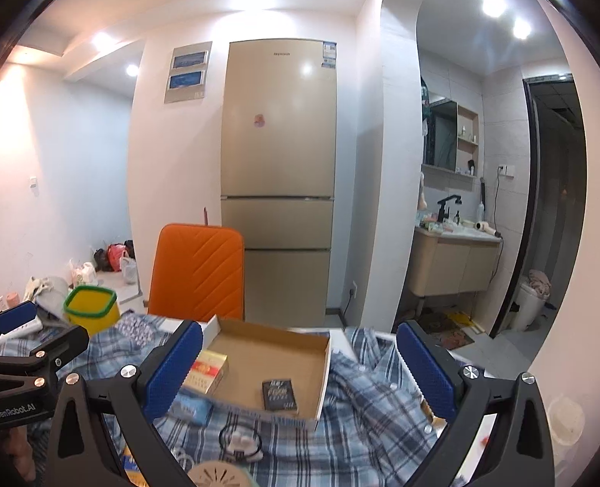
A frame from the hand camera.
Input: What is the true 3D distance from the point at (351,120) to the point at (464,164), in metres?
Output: Best guess: 0.998 metres.
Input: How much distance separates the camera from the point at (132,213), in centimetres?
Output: Looks like 147.3 centimetres.
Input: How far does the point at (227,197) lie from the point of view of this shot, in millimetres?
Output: Around 1014 millimetres.
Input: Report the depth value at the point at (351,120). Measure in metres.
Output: Looks like 1.422 metres.
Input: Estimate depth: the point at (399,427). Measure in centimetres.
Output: 22.2 centimetres from the camera.
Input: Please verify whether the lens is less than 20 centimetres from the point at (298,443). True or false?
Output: false
